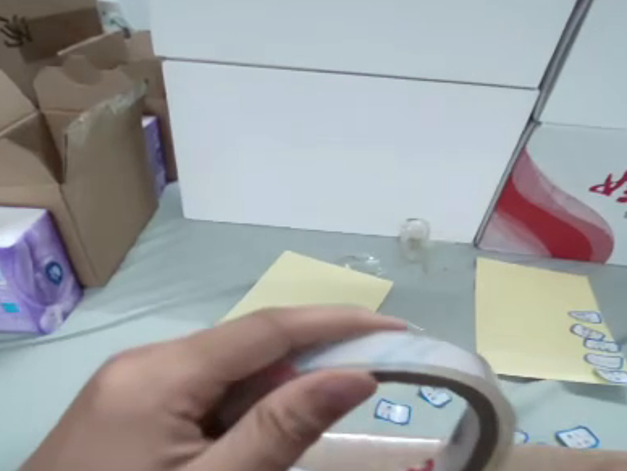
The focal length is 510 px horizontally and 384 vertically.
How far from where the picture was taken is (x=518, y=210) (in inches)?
22.01

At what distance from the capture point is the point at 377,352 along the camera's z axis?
12.8cm

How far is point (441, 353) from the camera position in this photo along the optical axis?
13.1 centimetres

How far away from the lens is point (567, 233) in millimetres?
570

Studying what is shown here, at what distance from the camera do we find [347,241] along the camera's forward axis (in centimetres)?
59.9

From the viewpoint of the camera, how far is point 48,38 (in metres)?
0.658

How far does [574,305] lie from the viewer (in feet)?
1.645

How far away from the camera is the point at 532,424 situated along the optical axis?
0.361 metres

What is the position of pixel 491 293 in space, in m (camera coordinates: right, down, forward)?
(0.181, 0.080, 0.515)

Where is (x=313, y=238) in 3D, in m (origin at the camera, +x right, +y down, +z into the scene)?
(0.000, 0.007, 0.597)

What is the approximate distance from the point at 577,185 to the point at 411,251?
183mm

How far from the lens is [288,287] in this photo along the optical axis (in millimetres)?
486

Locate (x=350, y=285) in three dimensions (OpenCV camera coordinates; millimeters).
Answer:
(36, 66, 494)
